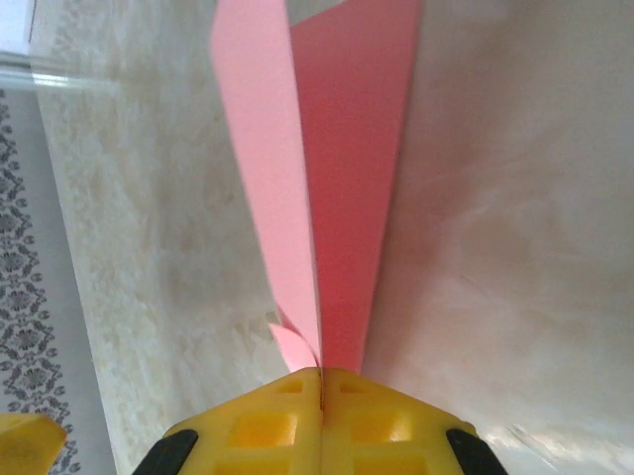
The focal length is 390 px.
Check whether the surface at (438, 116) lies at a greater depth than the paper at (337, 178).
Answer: No.
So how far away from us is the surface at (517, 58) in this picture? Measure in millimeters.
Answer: Approximately 100 mm.
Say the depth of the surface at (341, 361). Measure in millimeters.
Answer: Approximately 159 mm.
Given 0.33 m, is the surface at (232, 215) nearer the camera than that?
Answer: Yes.
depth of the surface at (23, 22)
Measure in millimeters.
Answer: Approximately 545 mm.
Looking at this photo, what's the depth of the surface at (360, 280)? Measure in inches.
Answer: Approximately 5.8 in.
